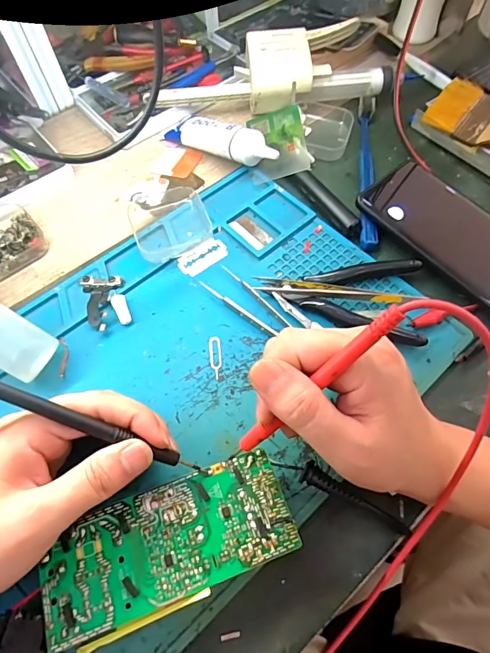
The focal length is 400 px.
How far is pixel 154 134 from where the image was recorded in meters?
0.421

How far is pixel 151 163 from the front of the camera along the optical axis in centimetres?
39.9

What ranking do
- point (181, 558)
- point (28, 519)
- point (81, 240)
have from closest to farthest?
point (28, 519), point (181, 558), point (81, 240)

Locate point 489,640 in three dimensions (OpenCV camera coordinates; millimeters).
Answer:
(244, 314, 403)

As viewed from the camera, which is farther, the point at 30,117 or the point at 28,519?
the point at 30,117

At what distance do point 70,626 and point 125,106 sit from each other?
444 millimetres

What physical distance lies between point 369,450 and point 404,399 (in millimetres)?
30

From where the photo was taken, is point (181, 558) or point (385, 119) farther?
point (385, 119)

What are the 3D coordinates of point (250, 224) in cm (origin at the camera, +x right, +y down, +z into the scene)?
(0.5, -8.9, 35.3)

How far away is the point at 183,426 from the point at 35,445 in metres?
0.096

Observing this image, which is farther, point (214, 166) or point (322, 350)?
point (214, 166)

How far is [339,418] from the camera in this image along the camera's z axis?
18.4 centimetres

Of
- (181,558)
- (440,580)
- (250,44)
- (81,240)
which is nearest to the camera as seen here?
(181,558)

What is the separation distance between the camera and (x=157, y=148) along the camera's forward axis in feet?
1.352

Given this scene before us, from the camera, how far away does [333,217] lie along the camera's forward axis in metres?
0.346

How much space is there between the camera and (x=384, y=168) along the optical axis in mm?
388

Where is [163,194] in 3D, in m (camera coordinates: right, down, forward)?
(-0.076, -0.122, 0.375)

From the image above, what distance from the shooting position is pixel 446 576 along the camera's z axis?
0.460m

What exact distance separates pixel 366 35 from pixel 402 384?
445 mm

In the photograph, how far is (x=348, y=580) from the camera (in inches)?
8.94

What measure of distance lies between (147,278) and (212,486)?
0.567 ft

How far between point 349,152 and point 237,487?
329 millimetres

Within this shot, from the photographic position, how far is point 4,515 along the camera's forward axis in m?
0.178
